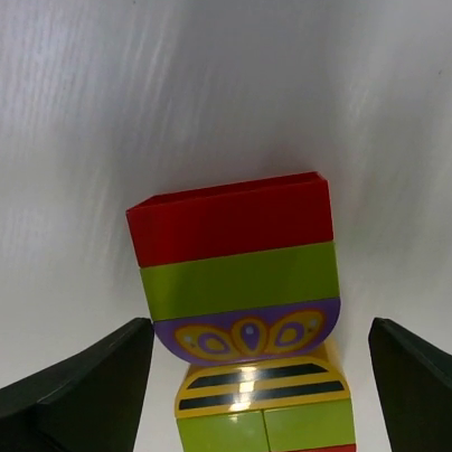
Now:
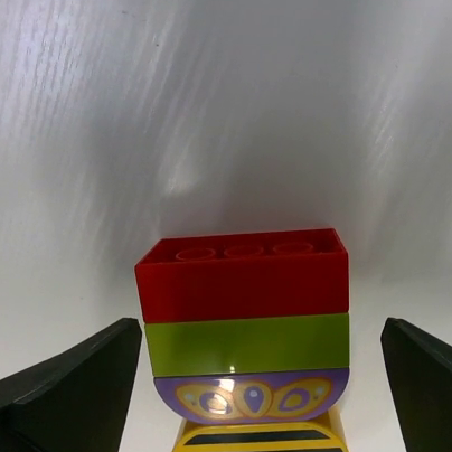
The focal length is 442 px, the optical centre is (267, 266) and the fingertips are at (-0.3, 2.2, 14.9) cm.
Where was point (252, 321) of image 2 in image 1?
[242, 257]
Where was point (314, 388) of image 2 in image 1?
[308, 321]
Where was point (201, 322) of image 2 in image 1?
[194, 262]
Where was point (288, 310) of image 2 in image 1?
[275, 243]
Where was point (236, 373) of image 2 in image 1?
[231, 310]
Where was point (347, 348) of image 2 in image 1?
[335, 277]
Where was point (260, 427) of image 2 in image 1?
[258, 365]
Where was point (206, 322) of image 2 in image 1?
[198, 261]
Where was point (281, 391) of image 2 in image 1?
[276, 326]
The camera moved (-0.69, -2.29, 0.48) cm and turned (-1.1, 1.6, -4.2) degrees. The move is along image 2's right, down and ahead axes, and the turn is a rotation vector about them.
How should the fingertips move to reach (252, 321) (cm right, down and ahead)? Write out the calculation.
Match in image 1: (242, 257)
Lens distortion: small
Without the rotation = (242, 257) rotated by (1.1, -1.6, 4.2) degrees = (231, 246)
Disparity in y = 246 - 321 = -75 px
Pixels from centre = 246 - 266 = -20 px
Depth = (focal length · move down - pixels from centre · move ahead) / disparity = (442 · (-2.29) - (-20) · 0.48) / (-75) = (-1012.18 - (-9.6)) / (-75) = -1002.58 / (-75) = 13.4 cm
Right of the camera = (x - centre x) · depth / focal length = (252 - 267) · 13.4 / 442 = -0.5 cm
Down from the camera = (y - centre y) · depth / focal length = (321 - 266) · 13.4 / 442 = 1.7 cm
From the fingertips = (right, down, depth) - fingertips = (-0.5, 1.7, 13.4) - (-0.3, 2.2, 14.9) = (-0.2, -0.5, -1.5) cm
Between the fingers? maybe
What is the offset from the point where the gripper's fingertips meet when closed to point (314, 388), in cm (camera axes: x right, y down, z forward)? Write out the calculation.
Match in image 1: (308, 321)
Lens distortion: small
Without the rotation = (308, 321) rotated by (1.1, -1.6, 4.2) degrees = (292, 315)
Disparity in y = 315 - 388 = -73 px
Pixels from centre = 315 - 266 = 49 px
Depth = (focal length · move down - pixels from centre · move ahead) / disparity = (442 · (-2.29) - 49 · 0.48) / (-73) = (-1012.18 - 23.52) / (-73) = -1035.7 / (-73) = 14.2 cm
Right of the camera = (x - centre x) · depth / focal length = (314 - 267) · 14.2 / 442 = 1.5 cm
Down from the camera = (y - centre y) · depth / focal length = (388 - 266) · 14.2 / 442 = 3.9 cm
From the fingertips = (right, down, depth) - fingertips = (1.5, 3.9, 14.2) - (-0.3, 2.2, 14.9) = (1.8, 1.7, -0.7) cm
Between the fingers? yes
